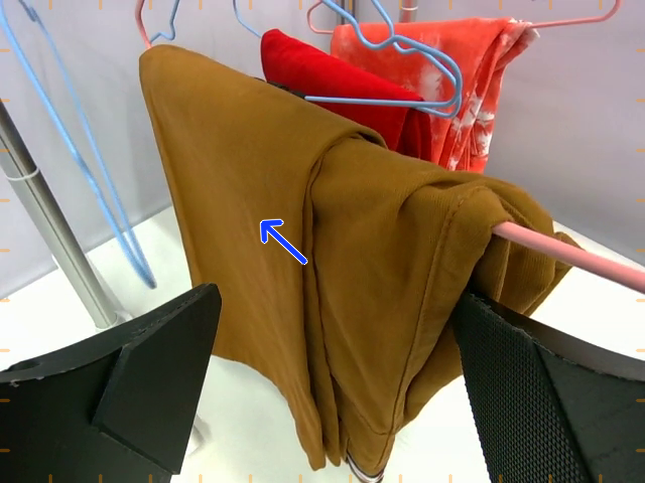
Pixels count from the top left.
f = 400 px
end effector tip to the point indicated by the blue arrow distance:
47 mm.
